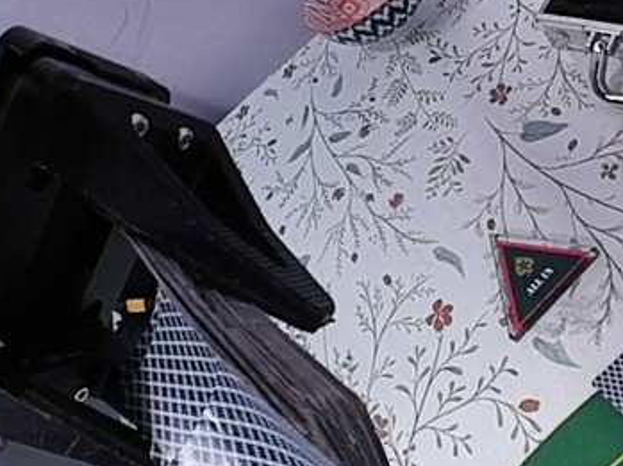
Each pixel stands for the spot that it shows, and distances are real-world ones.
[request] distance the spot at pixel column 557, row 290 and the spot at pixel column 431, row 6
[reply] 30.1 cm
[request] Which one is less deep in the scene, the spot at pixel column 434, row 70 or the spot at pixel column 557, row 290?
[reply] The spot at pixel column 557, row 290
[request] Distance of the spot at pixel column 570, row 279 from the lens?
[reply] 30.7 cm
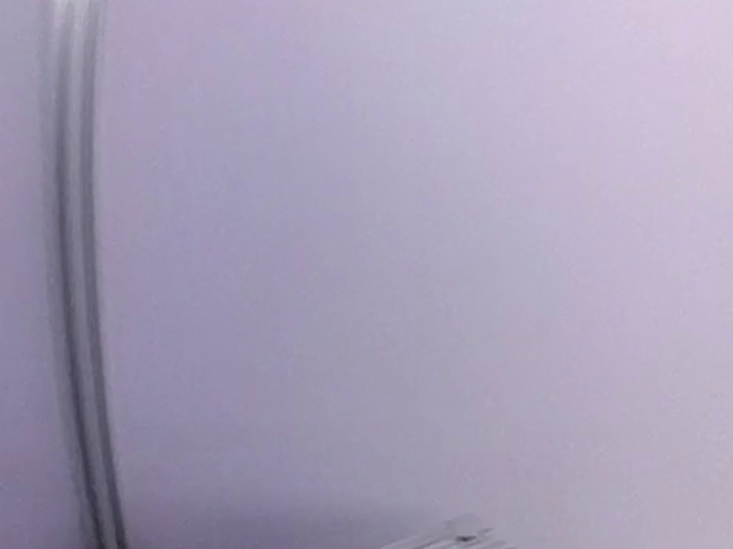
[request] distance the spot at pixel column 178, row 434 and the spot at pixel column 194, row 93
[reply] 27.3 cm
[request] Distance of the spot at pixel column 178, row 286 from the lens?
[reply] 47.6 cm
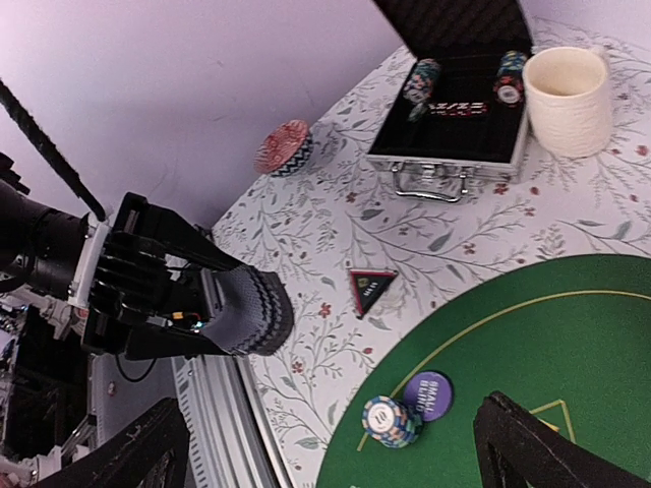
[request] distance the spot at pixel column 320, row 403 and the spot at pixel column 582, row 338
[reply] 27.2 cm
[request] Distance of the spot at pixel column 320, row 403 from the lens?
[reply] 35.4 cm
